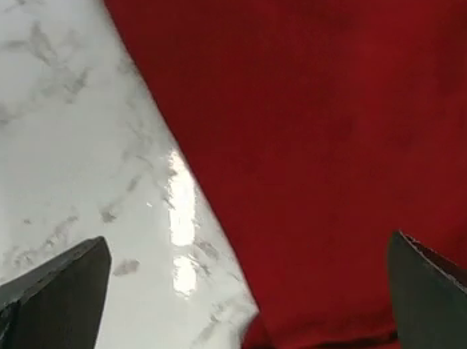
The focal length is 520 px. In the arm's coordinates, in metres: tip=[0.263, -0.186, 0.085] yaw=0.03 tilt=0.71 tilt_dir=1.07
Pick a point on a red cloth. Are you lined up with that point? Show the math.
Red cloth: pixel (336, 93)
Spot straight below the gripper: (173, 184)
Error right in the image ≈ 0.069 m
Error up in the image ≈ 0.035 m
Image right, in the arm's axes = (cos(yaw), sin(yaw)) = (cos(0.03), sin(0.03)) = (1.000, 0.030)
Image up, in the arm's axes = (-sin(yaw), cos(yaw)) = (-0.030, 1.000)
Move = error right × image right + error up × image up = 0.069 × (1.000, 0.030) + 0.035 × (-0.030, 1.000) = (0.068, 0.037) m
Goal = tip + move = (0.263, -0.186) + (0.068, 0.037) = (0.331, -0.149) m
Distance to move = √(0.068² + 0.037²) = 0.077 m
Lined up (within 0.02 m)? 0.077 ≥ 0.02, so no
